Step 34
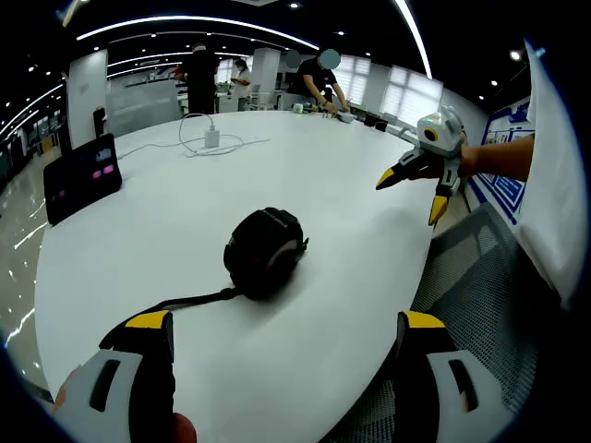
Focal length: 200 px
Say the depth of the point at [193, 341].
Roughly 6 inches from the viewpoint.

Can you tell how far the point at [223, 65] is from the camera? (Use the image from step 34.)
Roughly 189 inches from the viewpoint.

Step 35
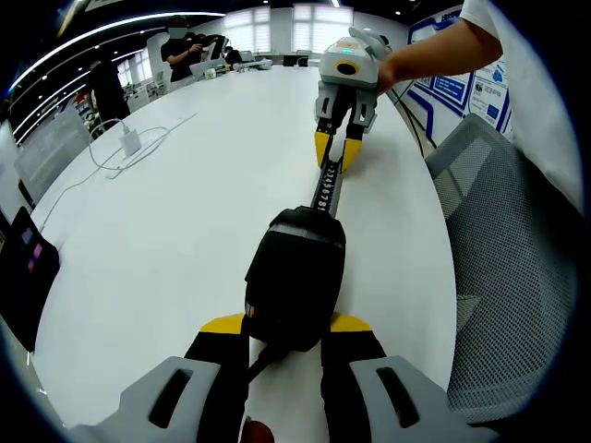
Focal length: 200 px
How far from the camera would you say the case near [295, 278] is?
That's 3 inches.

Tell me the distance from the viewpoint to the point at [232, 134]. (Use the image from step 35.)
Maybe 13 inches.

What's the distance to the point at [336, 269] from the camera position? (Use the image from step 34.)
The depth is 10 inches.

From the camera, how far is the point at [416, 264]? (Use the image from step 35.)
7 inches from the camera.

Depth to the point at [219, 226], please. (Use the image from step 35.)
Its depth is about 8 inches.

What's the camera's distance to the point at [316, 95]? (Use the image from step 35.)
It's roughly 22 inches from the lens.

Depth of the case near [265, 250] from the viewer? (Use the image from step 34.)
About 7 inches from the camera.

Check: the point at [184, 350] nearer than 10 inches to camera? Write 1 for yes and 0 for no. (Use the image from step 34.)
1

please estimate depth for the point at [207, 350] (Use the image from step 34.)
The depth is 6 inches.

